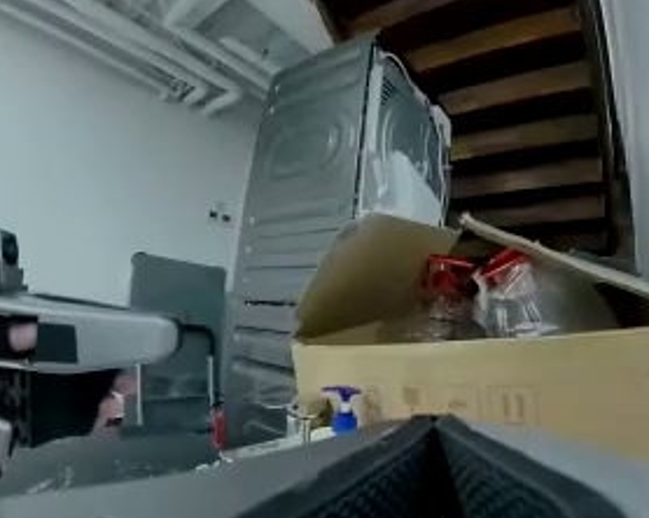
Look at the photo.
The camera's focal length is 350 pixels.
Between pixel (201,185) and pixel (155,26), the one that comes first in depth is pixel (155,26).
The range from the camera to pixel (141,66) is 2.2 m.
The segment joining pixel (444,194) and pixel (141,66) has a length of 2.3 m.
